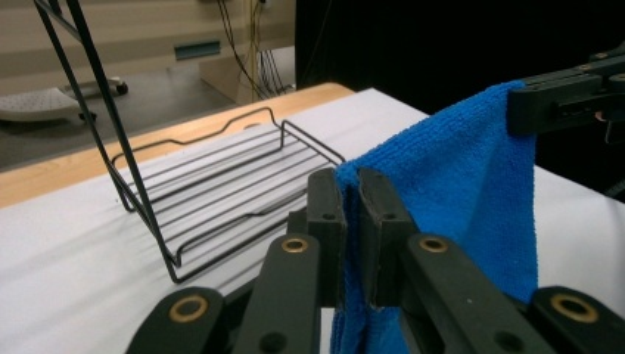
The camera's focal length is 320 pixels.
pixel x=285, y=221 camera distance: 32.1 centimeters
pixel x=292, y=142 distance to camera: 44.7 centimeters
pixel x=361, y=102 depth: 57.4 centimeters
